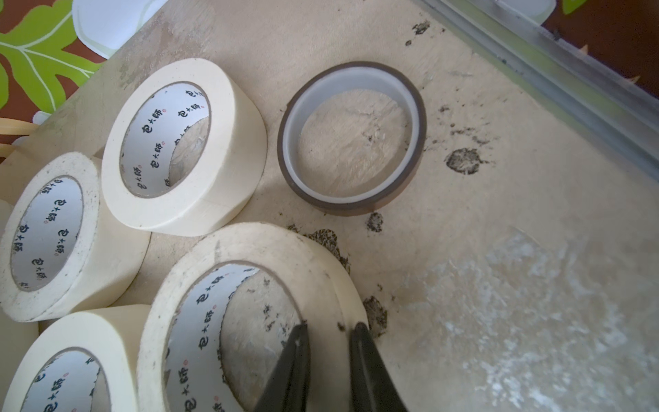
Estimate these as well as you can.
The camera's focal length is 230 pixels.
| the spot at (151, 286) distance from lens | 18 centimetres |
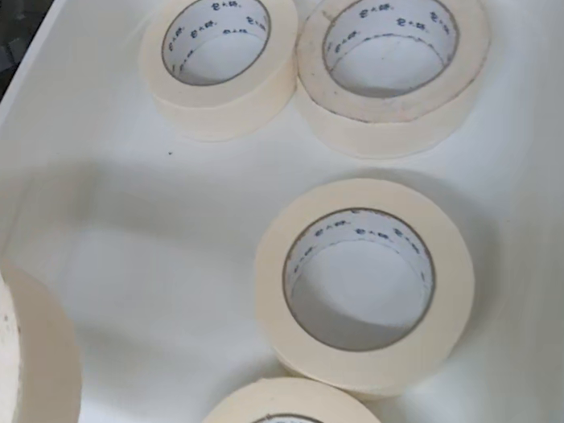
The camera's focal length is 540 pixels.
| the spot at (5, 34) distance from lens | 38 centimetres |
